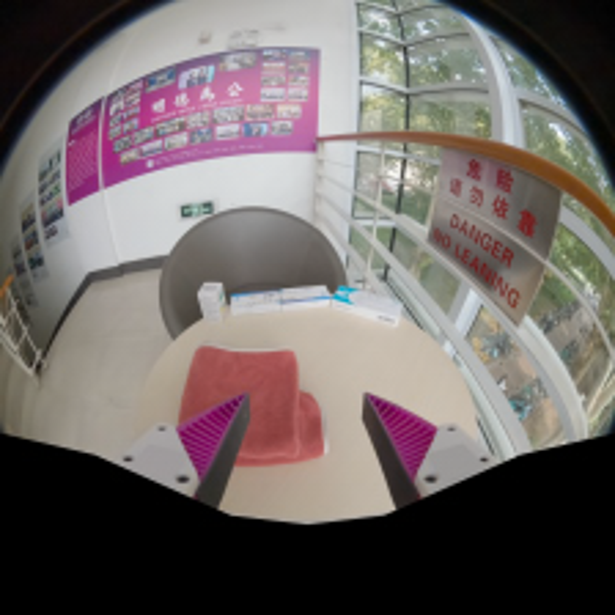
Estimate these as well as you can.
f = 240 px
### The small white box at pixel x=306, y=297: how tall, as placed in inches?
0.8 inches

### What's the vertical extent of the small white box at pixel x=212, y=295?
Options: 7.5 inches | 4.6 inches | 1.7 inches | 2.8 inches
2.8 inches

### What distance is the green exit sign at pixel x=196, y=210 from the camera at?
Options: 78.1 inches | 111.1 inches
78.1 inches

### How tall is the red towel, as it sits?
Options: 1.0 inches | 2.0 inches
2.0 inches

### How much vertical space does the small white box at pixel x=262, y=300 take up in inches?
0.8 inches

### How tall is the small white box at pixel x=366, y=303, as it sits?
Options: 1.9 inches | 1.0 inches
1.0 inches

